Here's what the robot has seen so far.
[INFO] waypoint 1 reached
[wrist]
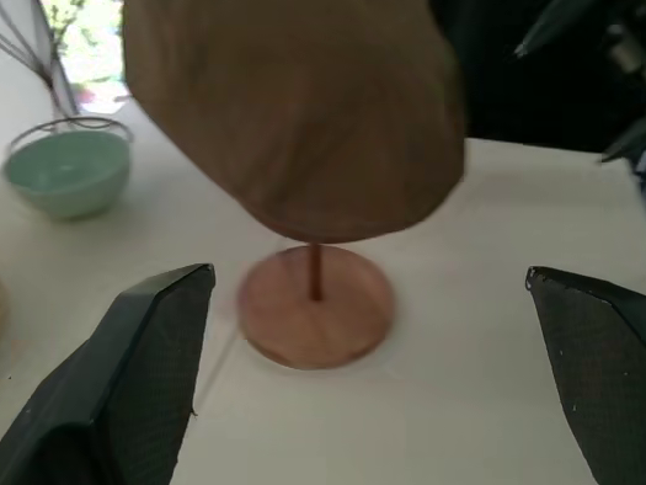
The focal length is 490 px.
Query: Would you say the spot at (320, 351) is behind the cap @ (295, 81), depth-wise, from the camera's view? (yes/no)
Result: Yes
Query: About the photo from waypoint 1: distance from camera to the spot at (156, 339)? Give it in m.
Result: Looks like 0.073 m.
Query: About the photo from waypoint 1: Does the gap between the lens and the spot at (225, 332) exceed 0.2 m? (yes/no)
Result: Yes
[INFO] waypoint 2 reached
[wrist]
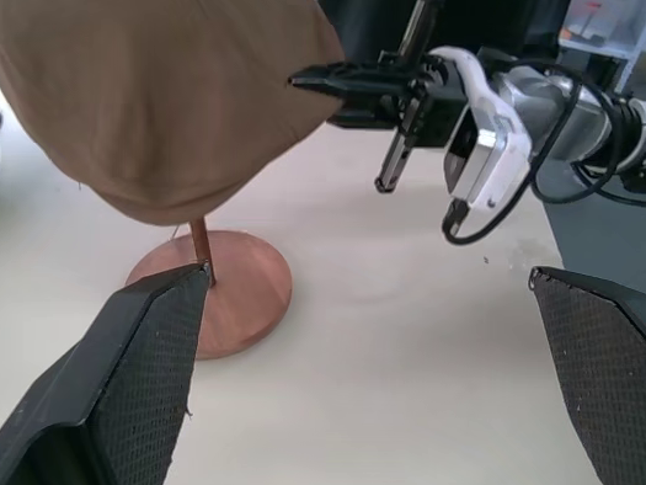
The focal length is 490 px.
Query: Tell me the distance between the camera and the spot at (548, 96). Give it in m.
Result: Somewhere near 0.323 m.
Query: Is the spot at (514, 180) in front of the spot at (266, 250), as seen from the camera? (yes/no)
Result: Yes
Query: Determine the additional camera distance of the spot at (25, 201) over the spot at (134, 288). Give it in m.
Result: Approximately 0.406 m.
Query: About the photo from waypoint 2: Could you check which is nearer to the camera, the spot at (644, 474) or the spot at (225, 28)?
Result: The closer one is the spot at (644, 474).
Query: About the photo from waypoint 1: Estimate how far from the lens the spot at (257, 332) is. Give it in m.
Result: Estimated at 0.391 m.
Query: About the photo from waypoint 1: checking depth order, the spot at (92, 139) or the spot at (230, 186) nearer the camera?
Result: The spot at (230, 186), I think.
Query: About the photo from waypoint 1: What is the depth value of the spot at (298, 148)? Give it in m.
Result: About 0.260 m from the camera.
